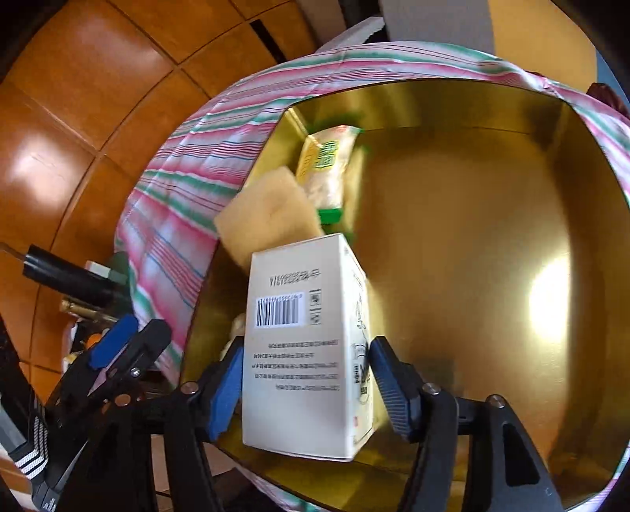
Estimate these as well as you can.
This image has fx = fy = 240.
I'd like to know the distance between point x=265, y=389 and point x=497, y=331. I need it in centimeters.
Roughly 13.0 cm.
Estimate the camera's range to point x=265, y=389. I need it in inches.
Around 3.8 in.
